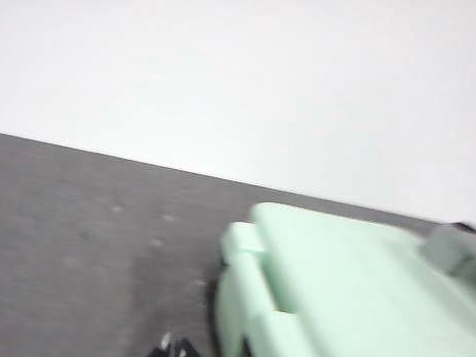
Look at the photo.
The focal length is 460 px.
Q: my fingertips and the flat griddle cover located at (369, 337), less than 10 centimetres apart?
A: no
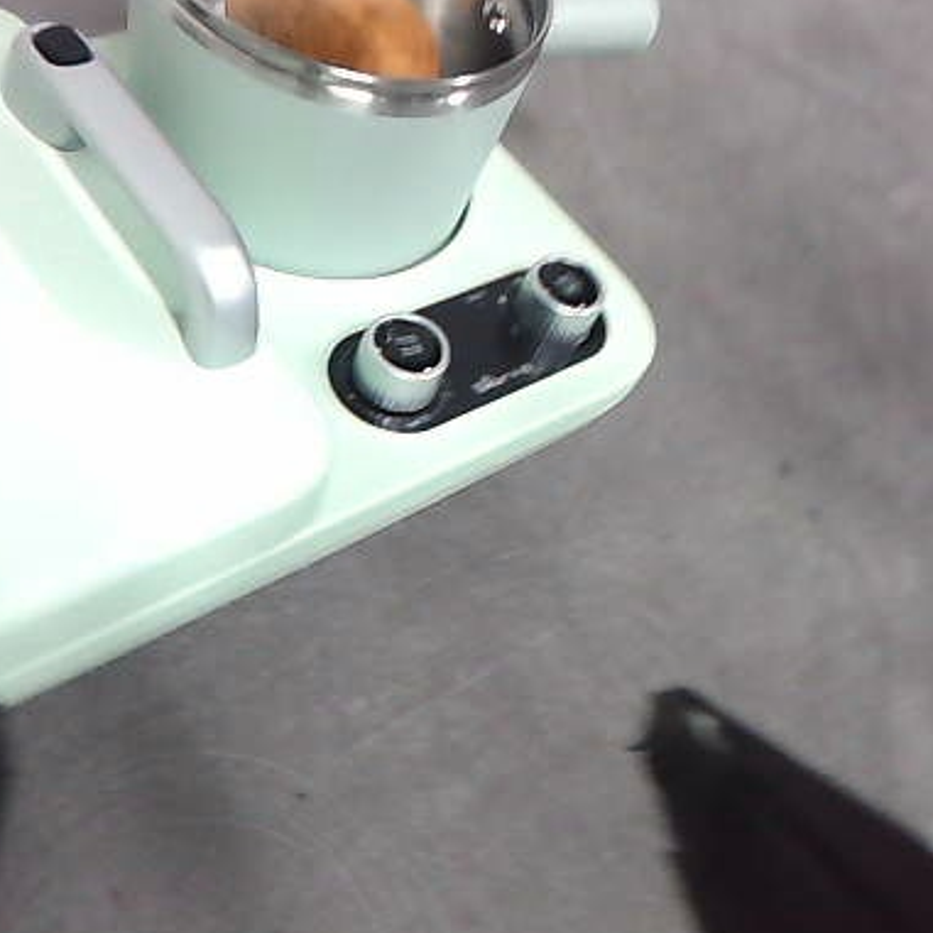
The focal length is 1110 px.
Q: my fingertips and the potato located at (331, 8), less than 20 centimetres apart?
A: no
